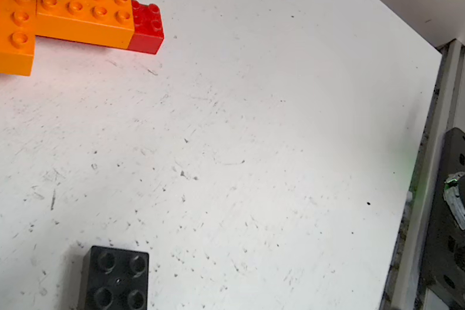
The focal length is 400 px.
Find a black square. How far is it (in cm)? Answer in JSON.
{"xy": [114, 273], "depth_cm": 19.9}
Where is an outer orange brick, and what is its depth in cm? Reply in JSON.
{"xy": [0, 43], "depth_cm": 22.3}
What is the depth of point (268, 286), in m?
0.25
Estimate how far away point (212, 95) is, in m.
0.32
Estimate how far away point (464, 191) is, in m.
0.35
